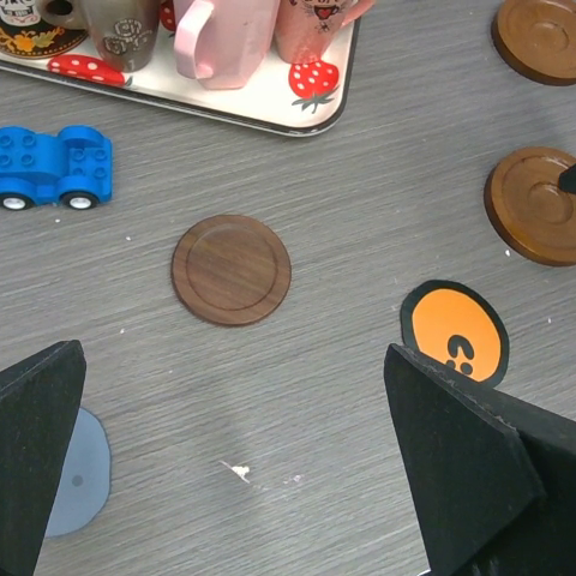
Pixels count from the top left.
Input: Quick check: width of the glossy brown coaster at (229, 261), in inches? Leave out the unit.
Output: 3.5
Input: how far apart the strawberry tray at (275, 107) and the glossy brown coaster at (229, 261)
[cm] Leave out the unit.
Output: 15.0
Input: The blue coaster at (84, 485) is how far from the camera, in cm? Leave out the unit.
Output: 33.3
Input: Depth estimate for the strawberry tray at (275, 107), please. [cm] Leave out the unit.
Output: 44.5
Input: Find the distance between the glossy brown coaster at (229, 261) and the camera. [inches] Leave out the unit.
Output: 15.4
